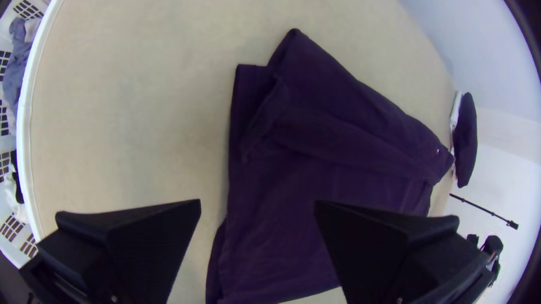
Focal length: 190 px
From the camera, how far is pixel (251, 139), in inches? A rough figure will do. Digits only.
7
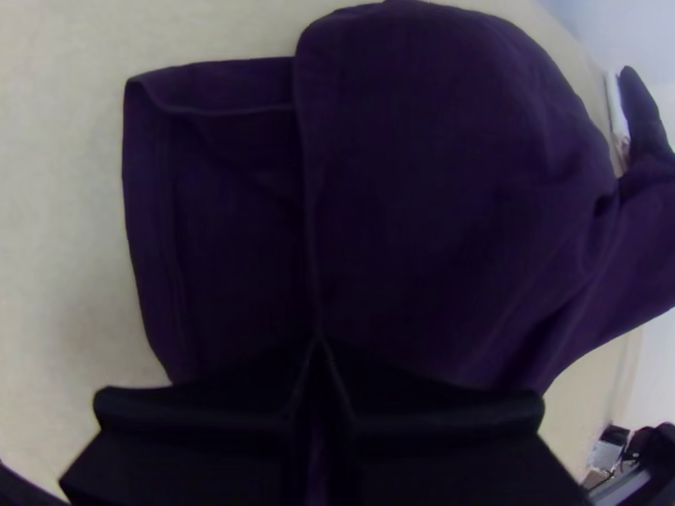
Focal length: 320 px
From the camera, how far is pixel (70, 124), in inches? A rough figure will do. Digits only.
3
